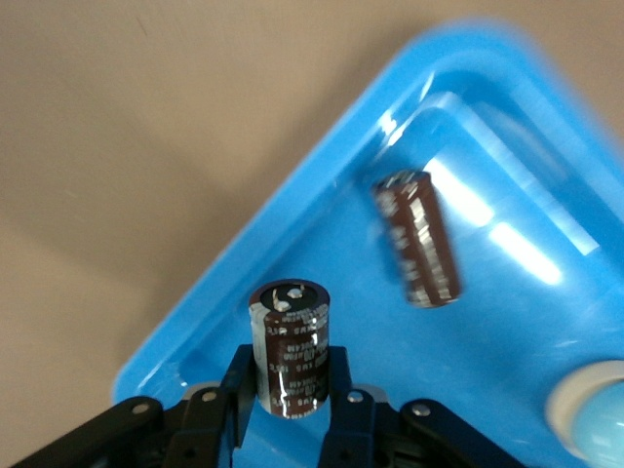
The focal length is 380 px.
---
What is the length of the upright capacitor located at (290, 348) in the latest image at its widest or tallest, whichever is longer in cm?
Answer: Probably 5.2 centimeters.
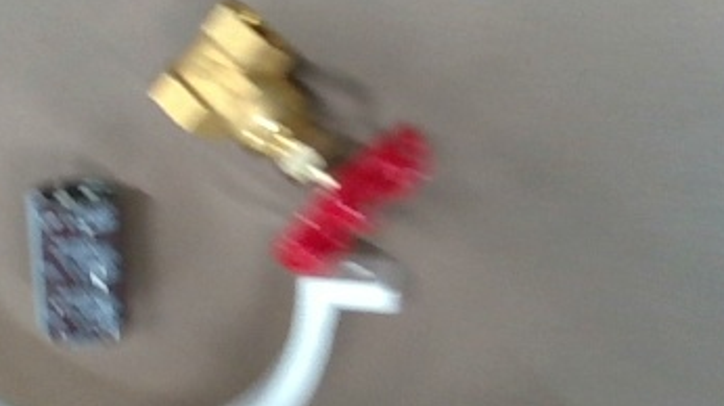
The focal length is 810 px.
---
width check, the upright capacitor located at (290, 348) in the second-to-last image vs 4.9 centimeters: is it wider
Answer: No
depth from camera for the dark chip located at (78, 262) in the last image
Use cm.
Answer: Estimated at 24.8 centimeters.
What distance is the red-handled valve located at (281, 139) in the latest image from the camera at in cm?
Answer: It's about 22.4 centimeters away.
